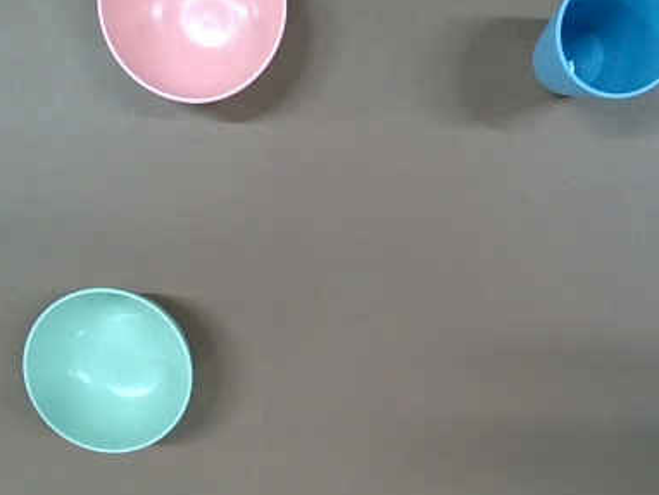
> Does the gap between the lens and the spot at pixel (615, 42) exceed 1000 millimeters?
Nope.
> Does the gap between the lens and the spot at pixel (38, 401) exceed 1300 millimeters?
Nope.
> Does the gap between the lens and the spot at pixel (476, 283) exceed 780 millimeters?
Nope.
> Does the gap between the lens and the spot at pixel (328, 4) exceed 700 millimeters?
Nope.
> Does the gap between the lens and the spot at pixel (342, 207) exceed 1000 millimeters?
Nope.
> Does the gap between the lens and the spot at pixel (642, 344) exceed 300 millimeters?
Yep.
